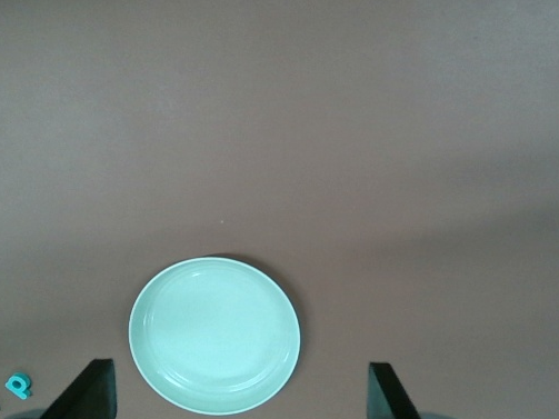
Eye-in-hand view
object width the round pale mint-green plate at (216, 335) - 19.8 cm
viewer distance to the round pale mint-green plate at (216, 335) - 51.3 cm
